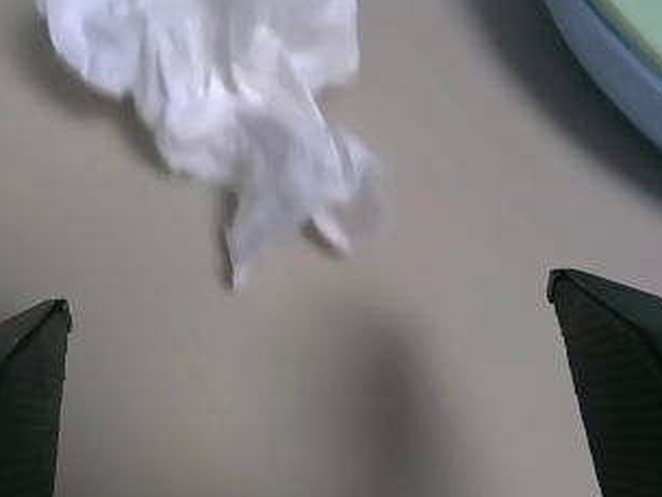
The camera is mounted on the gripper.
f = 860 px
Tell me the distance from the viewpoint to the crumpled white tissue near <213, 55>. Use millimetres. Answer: I'd estimate 168 millimetres.
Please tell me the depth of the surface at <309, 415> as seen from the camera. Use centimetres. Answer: 14.1 centimetres.
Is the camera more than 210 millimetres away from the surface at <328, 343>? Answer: No.
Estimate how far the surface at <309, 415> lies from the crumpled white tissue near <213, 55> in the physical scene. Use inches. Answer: About 2.9 inches.
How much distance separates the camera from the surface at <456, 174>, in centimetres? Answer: About 18.2 centimetres from the camera.
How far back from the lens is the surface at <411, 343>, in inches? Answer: Approximately 6.1 inches.
